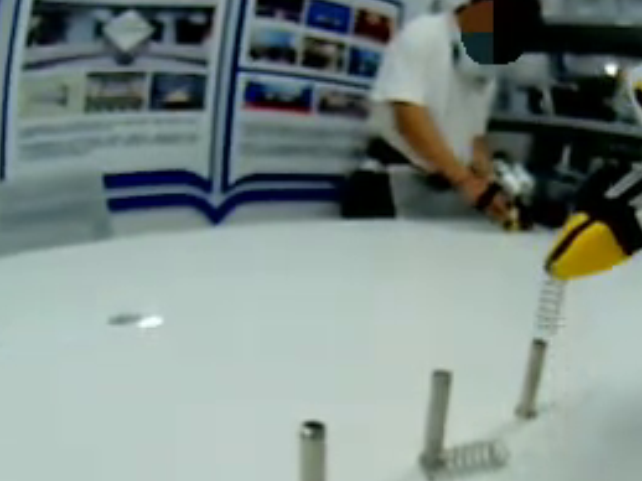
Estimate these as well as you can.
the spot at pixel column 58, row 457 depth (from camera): 1 foot
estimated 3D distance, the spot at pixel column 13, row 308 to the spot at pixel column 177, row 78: 6 feet
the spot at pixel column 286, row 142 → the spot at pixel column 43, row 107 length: 4 feet
